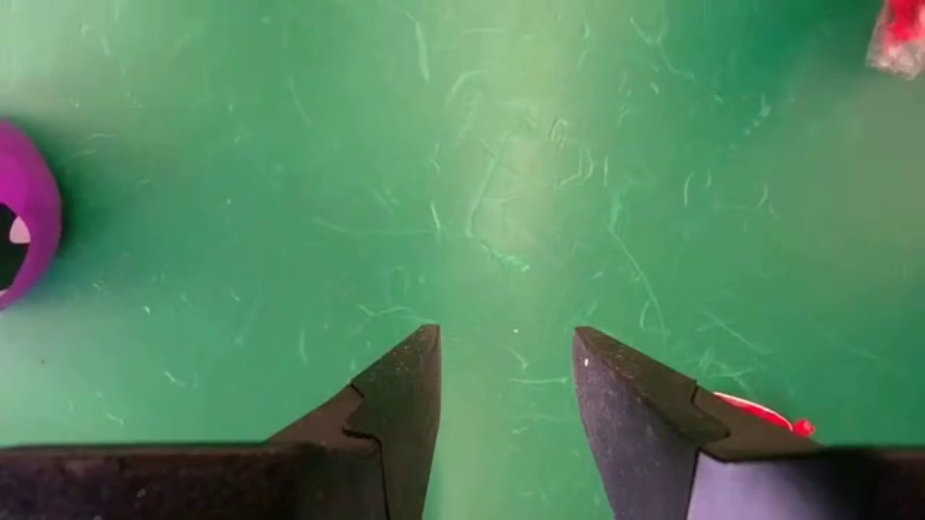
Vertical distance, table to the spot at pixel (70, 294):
0 mm
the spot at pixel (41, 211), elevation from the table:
32 mm
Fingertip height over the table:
170 mm
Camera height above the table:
276 mm
